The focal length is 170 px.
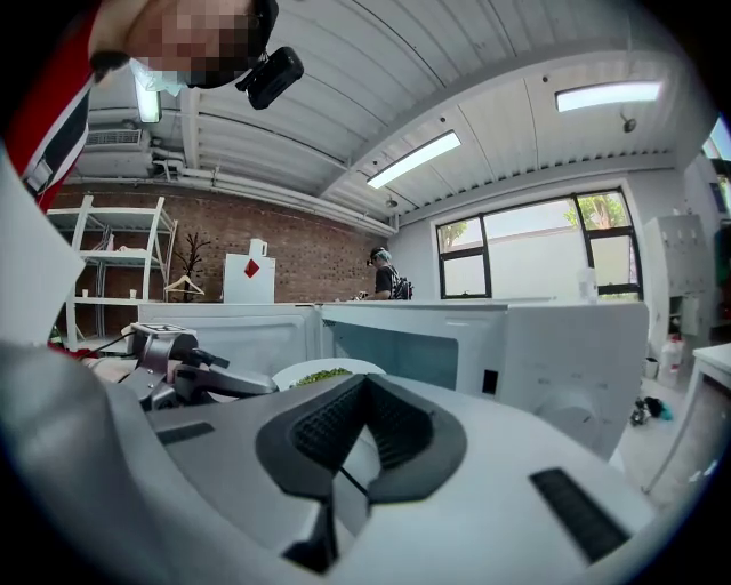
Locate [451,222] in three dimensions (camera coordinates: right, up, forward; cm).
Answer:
(148.3, 114.7, 264.8)

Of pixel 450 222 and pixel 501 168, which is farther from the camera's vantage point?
pixel 450 222

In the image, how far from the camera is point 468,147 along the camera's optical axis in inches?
55.46

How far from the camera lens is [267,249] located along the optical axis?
2.12m

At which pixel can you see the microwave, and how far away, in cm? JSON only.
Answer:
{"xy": [480, 343], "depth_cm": 11.6}

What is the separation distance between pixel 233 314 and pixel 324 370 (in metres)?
0.18

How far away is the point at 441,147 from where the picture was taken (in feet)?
3.84

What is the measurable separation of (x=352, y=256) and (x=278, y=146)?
197.3 centimetres

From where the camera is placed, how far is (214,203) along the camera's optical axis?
5.409 feet

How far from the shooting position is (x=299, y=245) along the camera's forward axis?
7.925ft

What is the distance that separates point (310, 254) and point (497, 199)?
2860 millimetres

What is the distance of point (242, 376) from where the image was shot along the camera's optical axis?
0.442 ft

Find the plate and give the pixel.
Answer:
(360, 367)

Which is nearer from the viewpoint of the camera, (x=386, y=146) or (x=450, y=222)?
(x=386, y=146)

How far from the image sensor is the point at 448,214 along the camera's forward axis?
2533mm

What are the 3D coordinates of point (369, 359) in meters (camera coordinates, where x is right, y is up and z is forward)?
(0.012, -0.173, 0.409)

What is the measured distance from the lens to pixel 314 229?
8.430 feet

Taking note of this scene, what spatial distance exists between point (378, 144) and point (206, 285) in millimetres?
2434

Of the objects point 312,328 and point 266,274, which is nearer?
point 312,328
